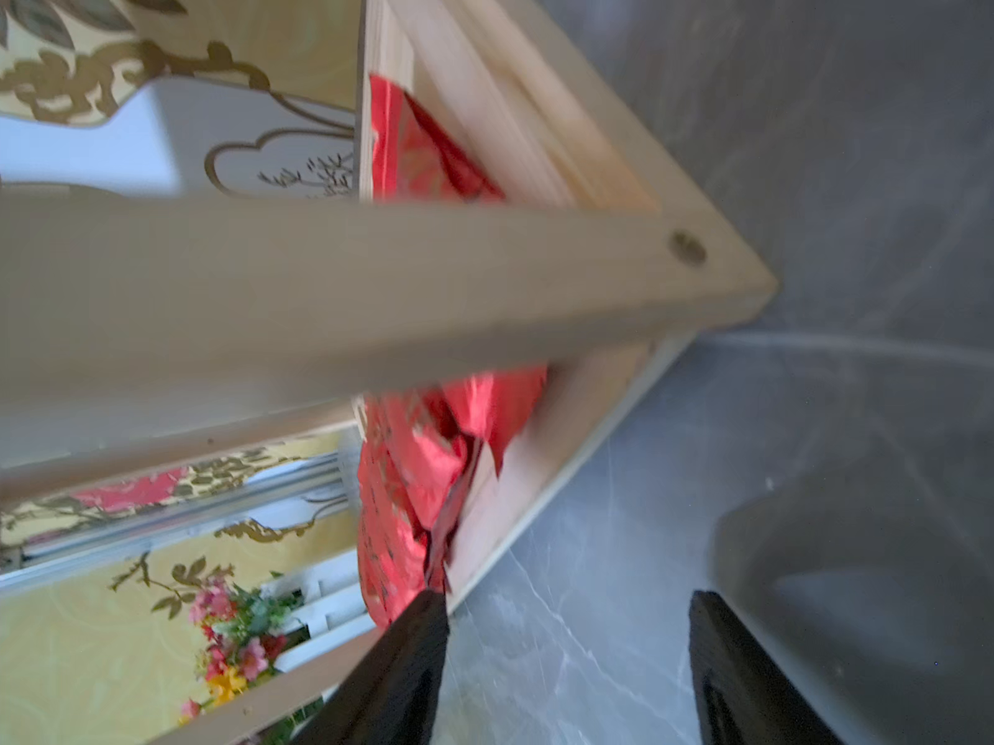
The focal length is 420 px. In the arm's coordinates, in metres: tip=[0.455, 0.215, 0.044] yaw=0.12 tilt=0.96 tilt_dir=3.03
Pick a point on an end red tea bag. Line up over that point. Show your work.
End red tea bag: pixel (402, 516)
Spot straight below the gripper: (672, 548)
Gap right in the picture ≈ -0.092 m
Gap up in the picture ≈ -0.021 m, after correcting for the viewing angle (in raw pixels, the point is above the landing spot)
Picture right, in the arm's axes = (cos(yaw), sin(yaw)) = (cos(0.12), sin(0.12)) = (0.993, 0.120)
Picture up, in the arm's axes = (-sin(yaw), cos(yaw)) = (-0.120, 0.993)
Move = gap right · picture right + gap up · picture up = -0.092 · (0.993, 0.120) + (-0.021) · (-0.120, 0.993) = (-0.089, -0.032) m
Goal = tip + move = (0.455, 0.215) + (-0.089, -0.032) = (0.366, 0.183) m
Distance to move = √((-0.089)² + (-0.032)²) = 0.095 m
Lined up to begin with (within 0.02 m)? 0.095 ≥ 0.02, so no
